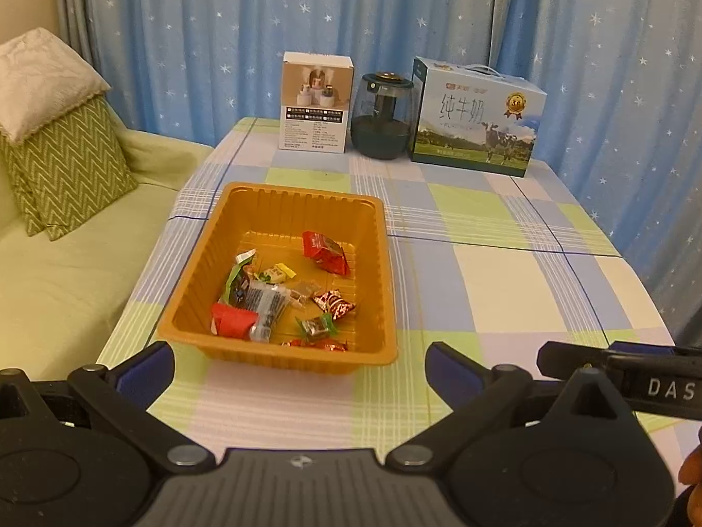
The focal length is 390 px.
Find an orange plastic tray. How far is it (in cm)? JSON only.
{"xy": [265, 219], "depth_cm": 53.4}
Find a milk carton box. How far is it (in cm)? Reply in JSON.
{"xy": [477, 117], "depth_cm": 68.4}
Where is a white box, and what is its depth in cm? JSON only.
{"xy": [317, 82], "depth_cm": 67.5}
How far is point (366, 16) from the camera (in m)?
0.853
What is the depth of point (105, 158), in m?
1.120
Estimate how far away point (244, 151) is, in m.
0.745
